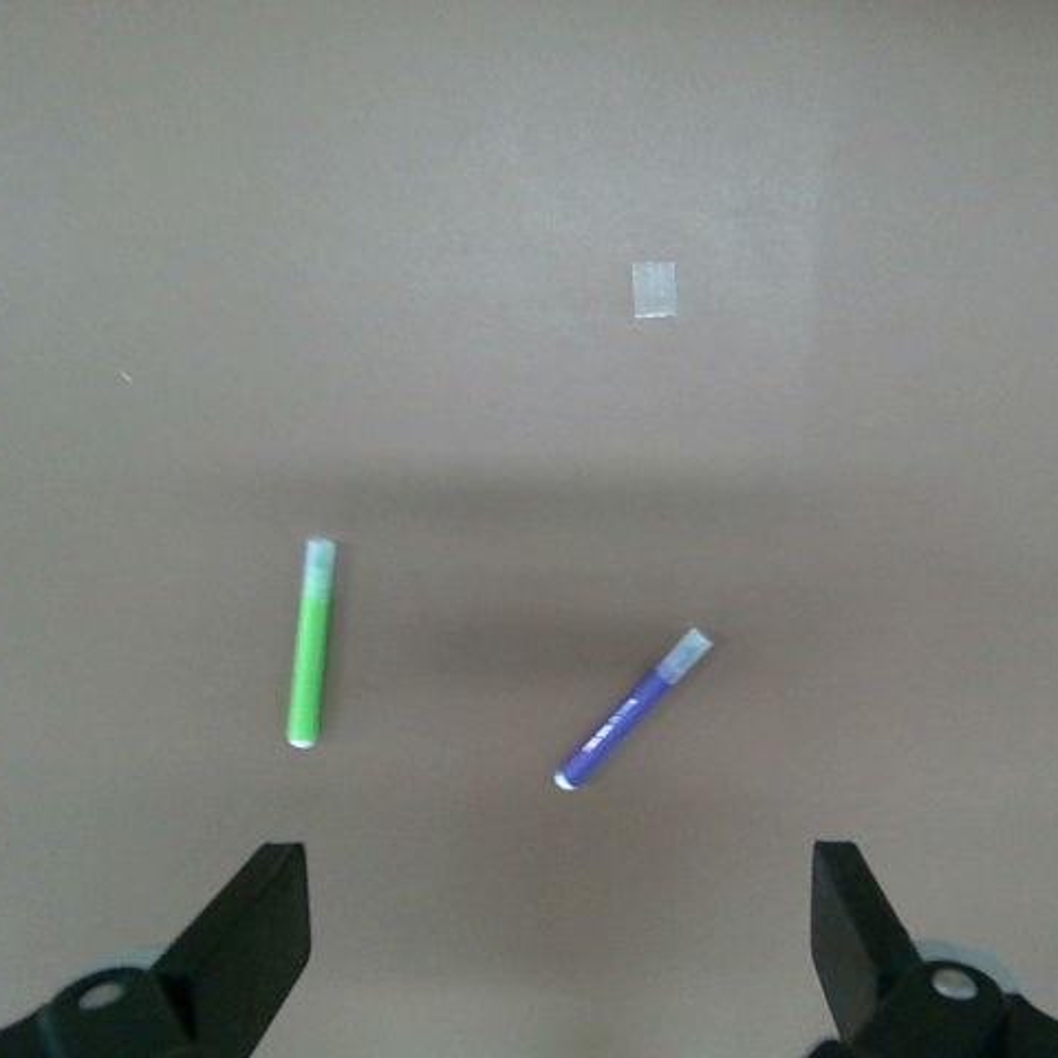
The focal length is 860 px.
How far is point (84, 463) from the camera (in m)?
0.51
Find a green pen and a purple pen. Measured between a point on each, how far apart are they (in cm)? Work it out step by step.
Green pen: at (311, 633), depth ≈ 52.4 cm
Purple pen: at (693, 644), depth ≈ 53.9 cm
Gap across the image ≈ 23.6 cm
Depth gap = 53.9 - 52.4 = 1.5 cm
Distance = sqrt(gap across the image^2 + depth gap^2) = sqrt(23.6^2 + 1.5^2) = 23.6 cm
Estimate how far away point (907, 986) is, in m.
0.11
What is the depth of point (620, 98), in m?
0.46
